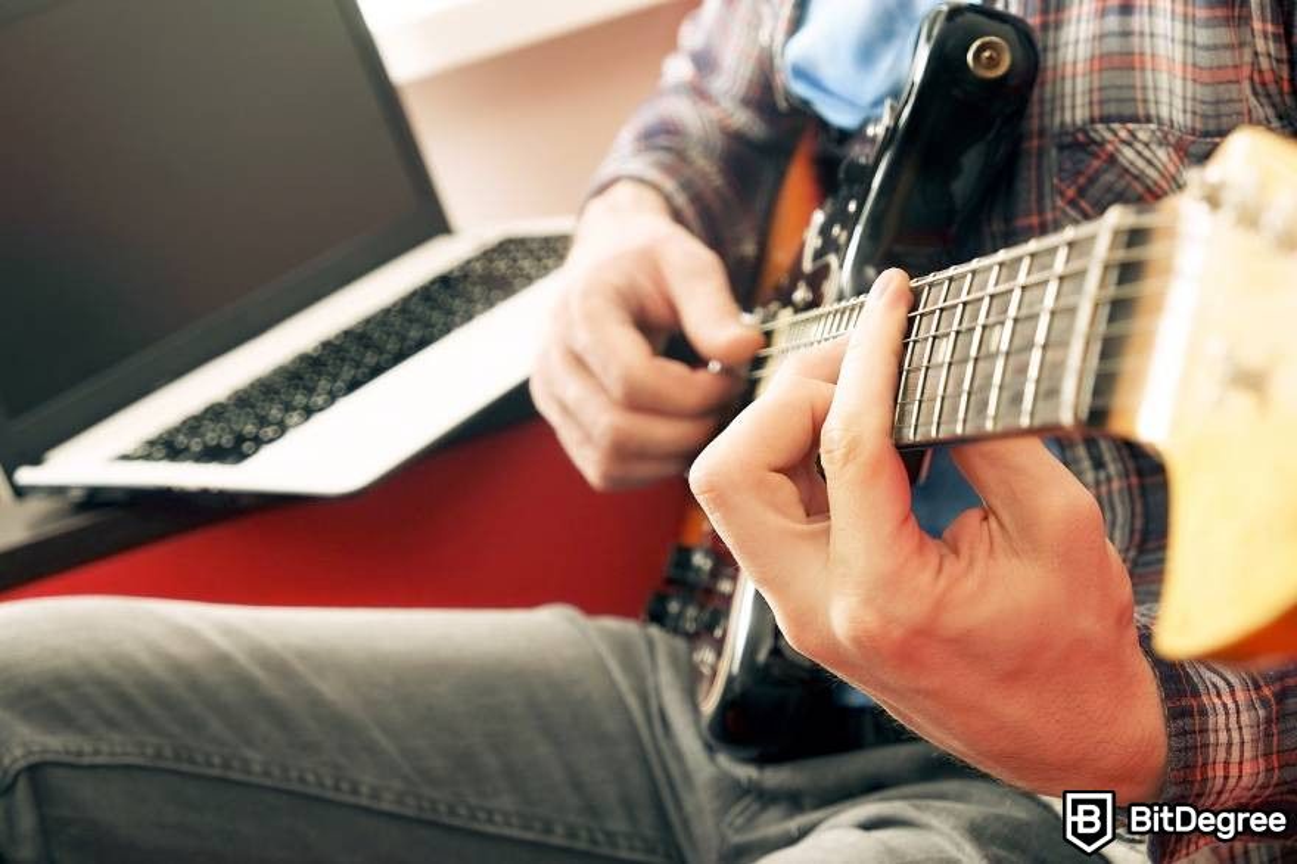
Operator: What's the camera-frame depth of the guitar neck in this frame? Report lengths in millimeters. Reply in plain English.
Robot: Roughly 969 mm from the viewpoint.
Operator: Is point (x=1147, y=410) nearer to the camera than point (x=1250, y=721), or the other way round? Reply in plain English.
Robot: That would be point (x=1147, y=410).
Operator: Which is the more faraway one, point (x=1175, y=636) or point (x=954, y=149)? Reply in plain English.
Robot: I'd go with point (x=954, y=149).
